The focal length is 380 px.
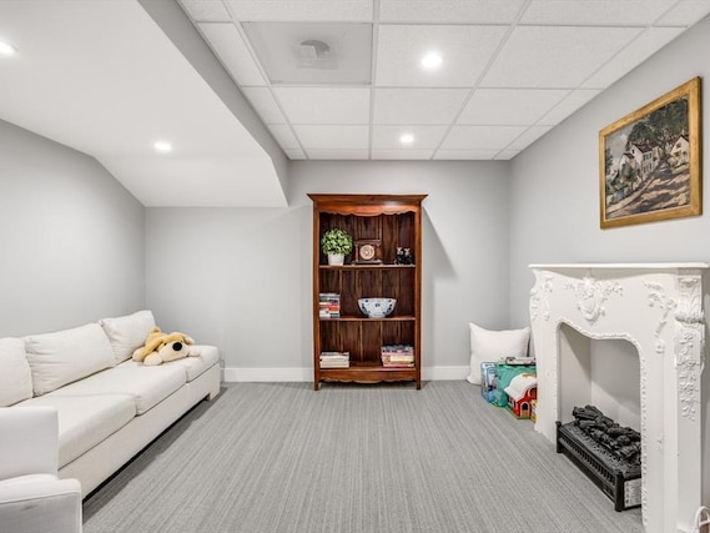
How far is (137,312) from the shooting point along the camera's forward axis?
3.96m

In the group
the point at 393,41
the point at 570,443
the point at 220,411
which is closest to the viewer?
the point at 393,41

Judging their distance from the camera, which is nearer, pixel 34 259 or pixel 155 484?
pixel 155 484

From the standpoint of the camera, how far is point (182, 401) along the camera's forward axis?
3199 mm

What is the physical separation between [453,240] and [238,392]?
2.84 m

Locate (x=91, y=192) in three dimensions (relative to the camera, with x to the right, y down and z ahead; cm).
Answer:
(-235, -66, 349)

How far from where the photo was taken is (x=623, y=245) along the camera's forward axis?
2.39 m

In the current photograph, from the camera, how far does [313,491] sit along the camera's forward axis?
220 centimetres

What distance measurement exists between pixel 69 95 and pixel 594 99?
3.39m

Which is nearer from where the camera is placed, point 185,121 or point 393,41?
point 393,41

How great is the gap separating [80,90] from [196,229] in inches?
87.9

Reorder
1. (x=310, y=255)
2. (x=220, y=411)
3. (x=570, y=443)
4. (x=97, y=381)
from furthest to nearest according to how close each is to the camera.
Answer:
(x=310, y=255) → (x=220, y=411) → (x=97, y=381) → (x=570, y=443)

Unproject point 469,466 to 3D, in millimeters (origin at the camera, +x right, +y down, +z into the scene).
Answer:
(748, 1293, 2403)

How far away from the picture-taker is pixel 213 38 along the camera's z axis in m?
2.00

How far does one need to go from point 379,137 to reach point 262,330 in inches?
96.1

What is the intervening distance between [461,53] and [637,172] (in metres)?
1.29

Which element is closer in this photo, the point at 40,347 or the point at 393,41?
the point at 393,41

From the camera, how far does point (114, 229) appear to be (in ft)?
12.4

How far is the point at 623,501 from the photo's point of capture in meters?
1.92

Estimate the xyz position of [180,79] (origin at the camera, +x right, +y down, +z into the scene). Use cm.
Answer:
(-91, -98, 202)

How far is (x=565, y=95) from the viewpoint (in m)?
2.60

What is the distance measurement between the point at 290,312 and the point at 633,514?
131 inches

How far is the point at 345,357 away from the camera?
3972mm
